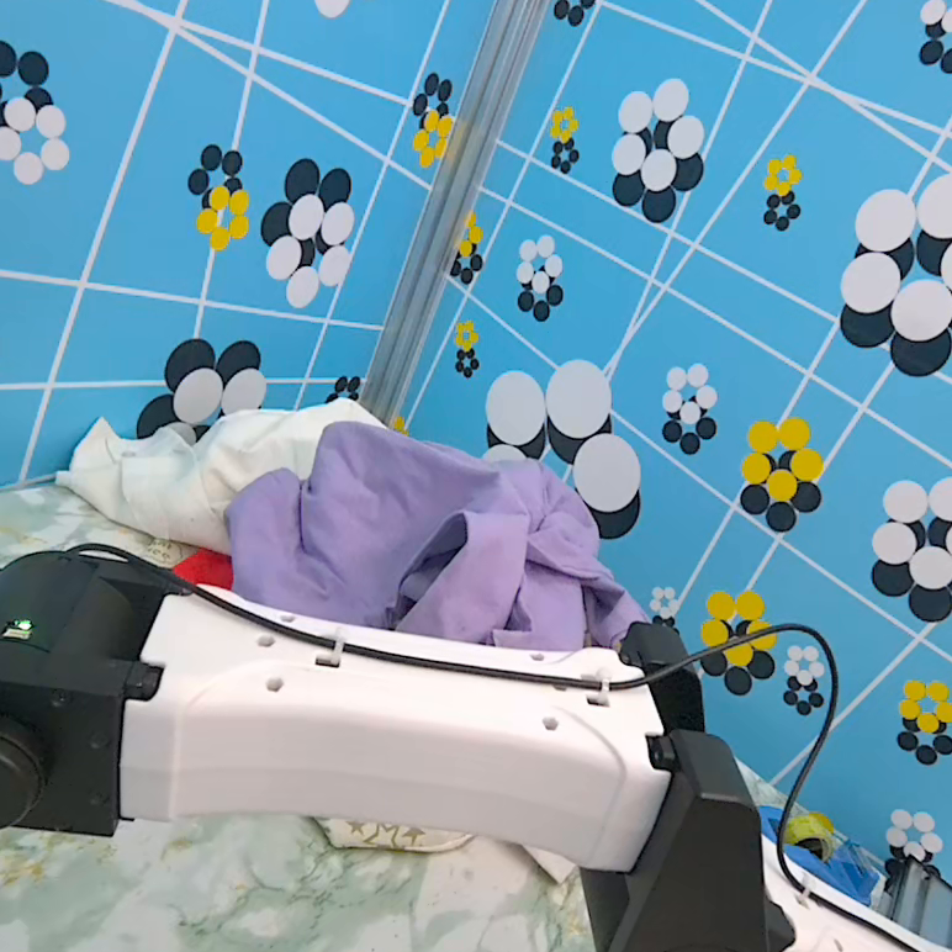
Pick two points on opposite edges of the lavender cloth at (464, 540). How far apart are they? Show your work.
Physical size ≈ 29.2 cm
Edge pixels: (231, 504), (600, 562)
Size in the image = √((600 − 231)² + (562 − 504)²) = 374 px
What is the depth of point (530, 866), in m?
0.579
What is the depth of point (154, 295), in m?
0.730
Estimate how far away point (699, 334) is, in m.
0.809
